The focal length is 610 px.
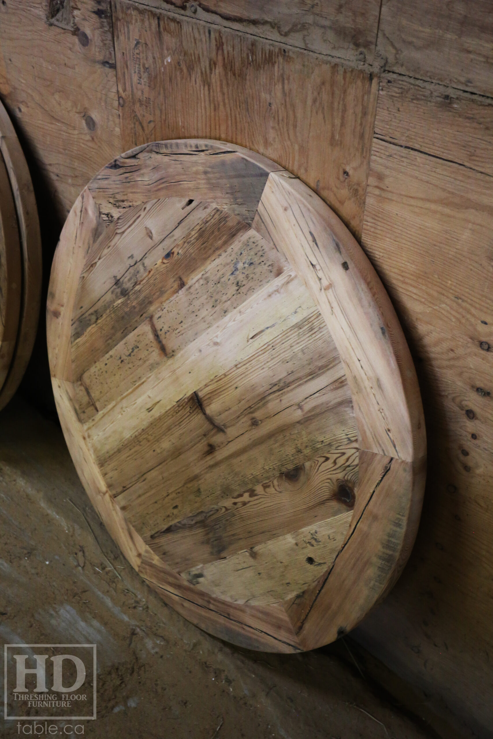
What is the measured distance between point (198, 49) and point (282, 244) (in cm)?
41

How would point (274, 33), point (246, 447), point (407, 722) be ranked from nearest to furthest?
point (274, 33), point (246, 447), point (407, 722)

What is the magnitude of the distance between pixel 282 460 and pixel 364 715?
28.4 inches

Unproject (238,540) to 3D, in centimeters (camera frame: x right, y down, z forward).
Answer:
(-2, 36, 130)

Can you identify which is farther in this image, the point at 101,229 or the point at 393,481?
the point at 101,229

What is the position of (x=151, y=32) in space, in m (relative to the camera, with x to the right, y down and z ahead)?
(-0.18, -0.65, 1.18)

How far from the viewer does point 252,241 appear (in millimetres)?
1102

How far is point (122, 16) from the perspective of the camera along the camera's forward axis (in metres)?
1.22

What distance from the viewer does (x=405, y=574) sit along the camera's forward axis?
51.3 inches

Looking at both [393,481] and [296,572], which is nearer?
[393,481]

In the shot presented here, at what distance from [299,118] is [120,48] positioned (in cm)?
47

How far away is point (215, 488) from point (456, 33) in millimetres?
913

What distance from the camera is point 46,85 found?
1.46 metres

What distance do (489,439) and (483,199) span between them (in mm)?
393

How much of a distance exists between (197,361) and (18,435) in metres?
1.08

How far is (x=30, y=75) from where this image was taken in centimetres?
149

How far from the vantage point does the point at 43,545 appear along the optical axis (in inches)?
69.2

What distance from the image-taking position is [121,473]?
1.46 meters

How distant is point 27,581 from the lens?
1660 millimetres

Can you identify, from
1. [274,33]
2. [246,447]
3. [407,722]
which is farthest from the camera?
[407,722]

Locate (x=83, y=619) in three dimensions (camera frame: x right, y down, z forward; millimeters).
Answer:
(-423, 651, 1593)

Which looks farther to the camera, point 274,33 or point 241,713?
point 241,713

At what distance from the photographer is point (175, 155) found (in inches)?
46.1
